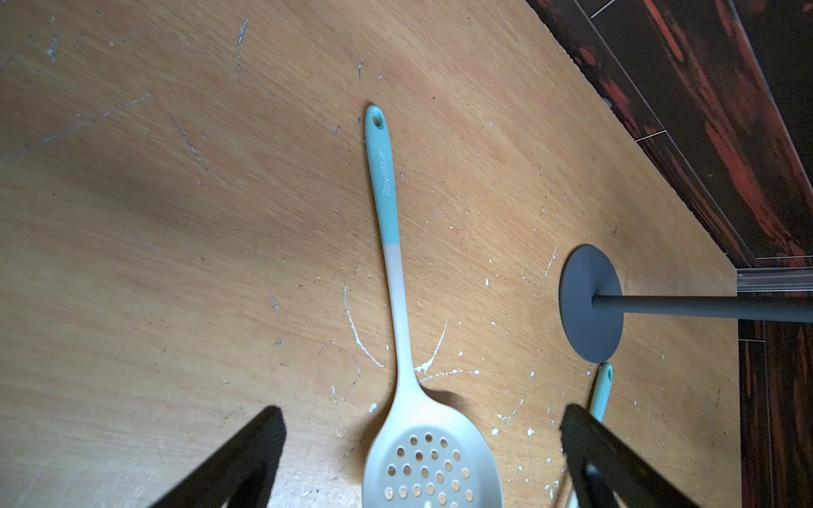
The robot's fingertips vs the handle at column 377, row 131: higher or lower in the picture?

lower

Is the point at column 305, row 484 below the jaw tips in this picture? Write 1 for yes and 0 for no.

1

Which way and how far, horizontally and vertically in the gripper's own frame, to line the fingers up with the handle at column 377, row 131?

3.1 centimeters to the left and 6.9 centimeters up

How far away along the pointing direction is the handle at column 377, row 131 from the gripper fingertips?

18.3 centimeters

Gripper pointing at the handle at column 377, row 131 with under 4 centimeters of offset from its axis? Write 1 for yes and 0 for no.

0

